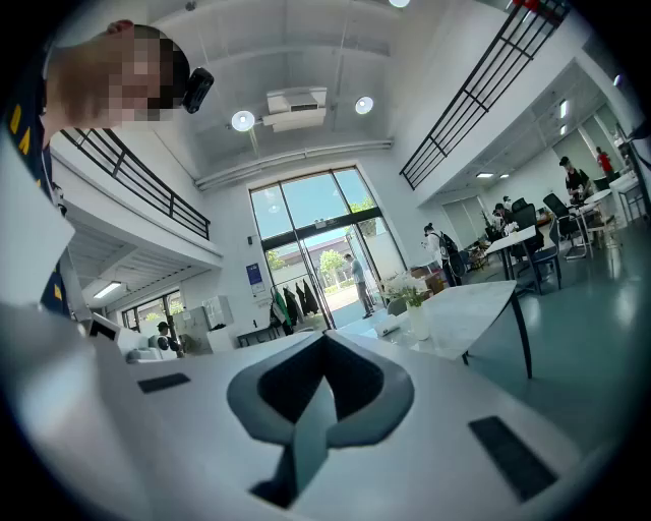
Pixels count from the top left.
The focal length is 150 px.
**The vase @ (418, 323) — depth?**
It's about 0.62 m away.

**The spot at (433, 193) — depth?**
It's about 3.66 m away.

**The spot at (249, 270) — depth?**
It's about 3.41 m away.

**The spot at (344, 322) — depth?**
It's about 3.81 m away.

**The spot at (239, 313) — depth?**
It's about 3.15 m away.

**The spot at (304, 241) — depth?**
It's about 4.05 m away.

